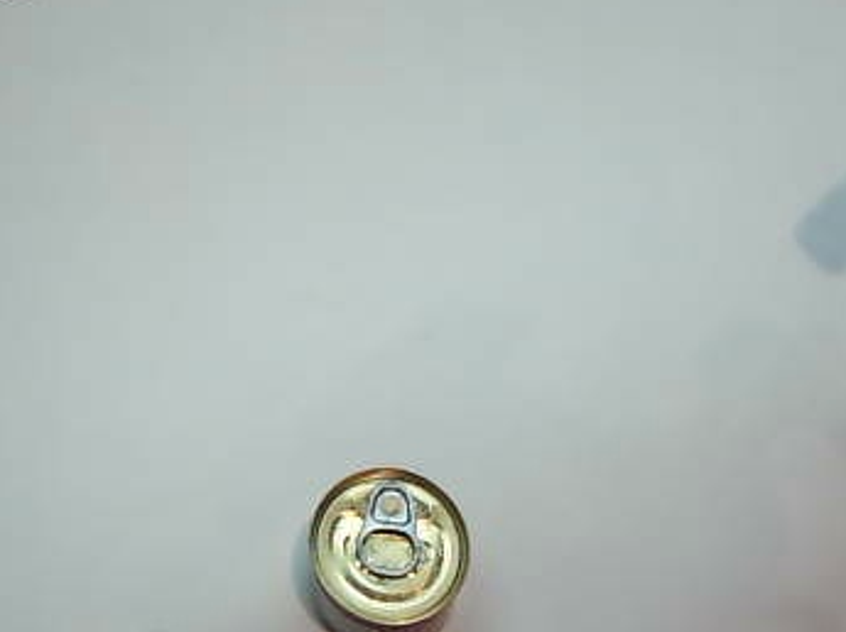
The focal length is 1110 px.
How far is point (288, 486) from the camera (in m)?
0.428
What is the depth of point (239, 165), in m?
0.519
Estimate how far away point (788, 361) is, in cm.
45.7
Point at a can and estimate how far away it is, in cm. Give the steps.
Position in the image: (391, 537)
Endpoints: (310, 560), (467, 560)
Span in the image = 467 − 310 = 157 px
Physical span ≈ 4.8 cm
Distance from the camera = focal length × physical span / span in the image = 1110 × 4.8 / 157 = 33.9 cm
